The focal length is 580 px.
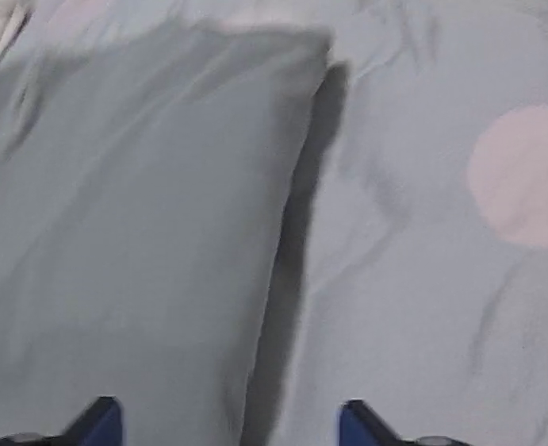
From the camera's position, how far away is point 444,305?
0.664ft

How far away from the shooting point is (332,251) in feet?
0.756

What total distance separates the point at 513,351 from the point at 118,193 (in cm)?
18.5

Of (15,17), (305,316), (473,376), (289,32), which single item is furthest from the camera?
(15,17)

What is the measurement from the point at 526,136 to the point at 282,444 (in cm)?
15.1

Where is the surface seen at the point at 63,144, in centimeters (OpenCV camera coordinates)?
(-11.4, -4.4, 31.1)

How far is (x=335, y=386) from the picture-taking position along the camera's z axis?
202 millimetres

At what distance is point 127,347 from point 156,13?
0.242 meters

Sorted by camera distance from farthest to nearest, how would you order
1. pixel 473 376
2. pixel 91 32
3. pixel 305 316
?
pixel 91 32, pixel 305 316, pixel 473 376

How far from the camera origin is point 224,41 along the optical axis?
0.296m

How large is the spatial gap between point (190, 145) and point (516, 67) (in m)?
0.153

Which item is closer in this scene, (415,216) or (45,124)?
(415,216)

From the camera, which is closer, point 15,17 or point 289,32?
point 289,32

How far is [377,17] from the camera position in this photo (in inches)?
11.69

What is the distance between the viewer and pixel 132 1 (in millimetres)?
402

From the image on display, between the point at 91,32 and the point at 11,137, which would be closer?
the point at 11,137

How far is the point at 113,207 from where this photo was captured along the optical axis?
270mm

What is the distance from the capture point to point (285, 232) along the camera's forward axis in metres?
0.243

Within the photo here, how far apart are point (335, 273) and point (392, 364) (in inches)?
1.71

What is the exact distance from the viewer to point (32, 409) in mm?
234

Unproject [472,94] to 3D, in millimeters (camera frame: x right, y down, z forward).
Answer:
(86, -57, 246)

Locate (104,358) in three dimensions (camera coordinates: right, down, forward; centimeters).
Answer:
(-6.9, 5.4, 23.1)

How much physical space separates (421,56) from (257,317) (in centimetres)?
14.6
